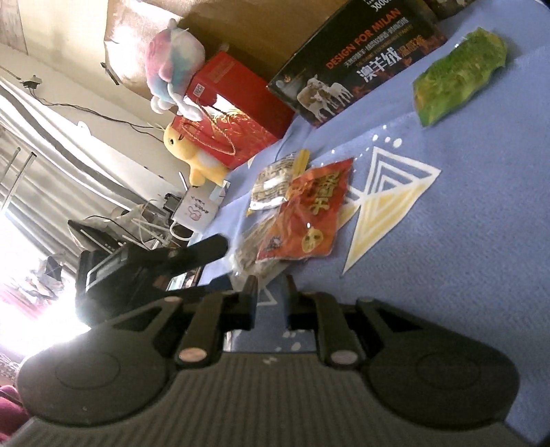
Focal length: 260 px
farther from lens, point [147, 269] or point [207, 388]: point [147, 269]
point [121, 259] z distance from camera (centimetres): 16.0
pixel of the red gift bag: [234, 120]
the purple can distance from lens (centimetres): not visible
